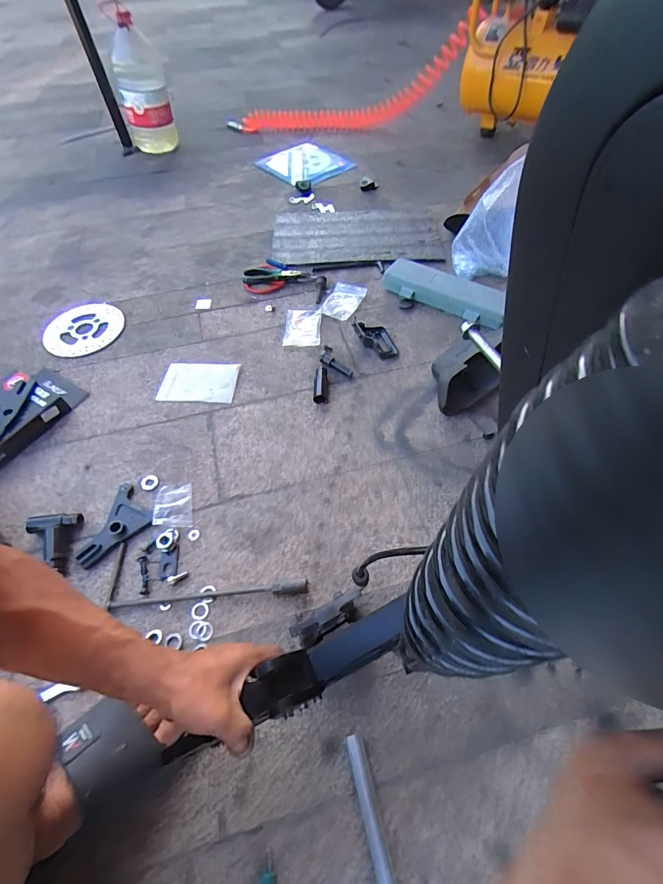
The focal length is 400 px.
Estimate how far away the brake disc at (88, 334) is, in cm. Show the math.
Endpoints: (42, 344), (125, 317)
Physical size ≈ 19.3 cm
Size in pixels = √((125 − 42)² + (344 − 317)²) = 87 px
Distance from the camera = focal length × physical size / size in pixels = 400 × 19.3 / 87 = 88.7 cm
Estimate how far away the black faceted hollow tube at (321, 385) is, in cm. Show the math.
Endpoints: (322, 366), (319, 404)
Physical size ≈ 7.6 cm
Size in pixels = √((322 − 319)² + (404 − 366)²) = 38 px
Distance from the camera = focal length × physical size / size in pixels = 400 × 7.6 / 38 = 80.0 cm
